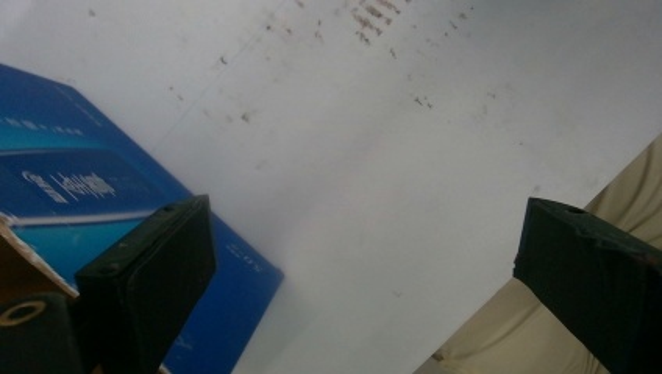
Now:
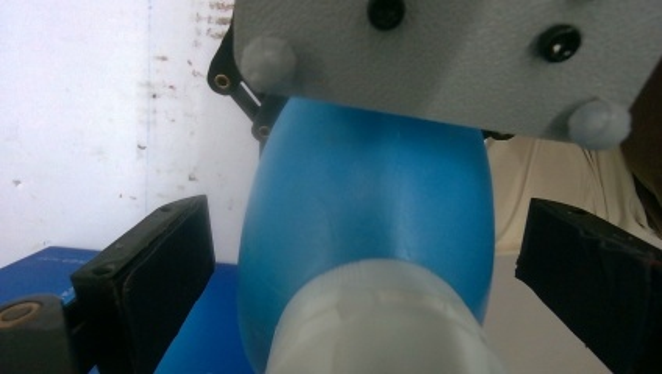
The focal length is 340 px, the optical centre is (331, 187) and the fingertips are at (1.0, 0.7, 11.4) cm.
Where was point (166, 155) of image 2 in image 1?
[238, 82]
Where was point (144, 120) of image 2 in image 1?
[243, 41]
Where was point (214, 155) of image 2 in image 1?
[281, 111]
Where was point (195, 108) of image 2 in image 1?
[295, 62]
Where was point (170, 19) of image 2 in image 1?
out of view
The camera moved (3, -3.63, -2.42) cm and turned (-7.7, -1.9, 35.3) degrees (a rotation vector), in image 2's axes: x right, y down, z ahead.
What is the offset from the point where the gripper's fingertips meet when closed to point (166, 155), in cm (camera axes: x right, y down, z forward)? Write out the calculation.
Same point in image 1: (238, 82)
Lens distortion: small
With the camera's turn undone = (238, 82) rotated by (7.7, 1.9, -35.3) degrees = (188, 107)
Shift in y = 107 - 155 = -48 px
Pixels from centre = 107 - 187 = -80 px
Depth = (focal length * move down - pixels from centre * move ahead) / shift = (340 * (-3.63) - (-80) * (-2.42)) / (-48) = (-1234.2 - 193.6) / (-48) = -1427.8 / (-48) = 29.7 cm
Right of the camera: about -14.5 cm
Down from the camera: about -2.9 cm
Offset = (right, down, depth) - fingertips = (-14.5, -2.9, 29.7) - (1.0, 0.7, 11.4) = (-15.5, -3.6, 18.3) cm
Between the fingers? no
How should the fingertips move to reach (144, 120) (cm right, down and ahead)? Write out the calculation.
Same point in image 1: (243, 41)
Lens distortion: small
With the camera's turn undone = (243, 41) rotated by (7.7, 1.9, -35.3) degrees = (165, 69)
Shift in y = 69 - 120 = -51 px
Pixels from centre = 69 - 187 = -118 px
Depth = (focal length * move down - pixels from centre * move ahead) / shift = (340 * (-3.63) - (-118) * (-2.42)) / (-51) = (-1234.2 - 285.56) / (-51) = -1519.76 / (-51) = 29.8 cm
Right of the camera = (x - centre x) * depth / focal length = (144 - 331) * 29.8 / 340 = -16.4 cm
Down from the camera = (y - centre y) * depth / focal length = (120 - 187) * 29.8 / 340 = -5.9 cm
Offset = (right, down, depth) - fingertips = (-16.4, -5.9, 29.8) - (1.0, 0.7, 11.4) = (-17.4, -6.6, 18.4) cm
Between the fingers? no
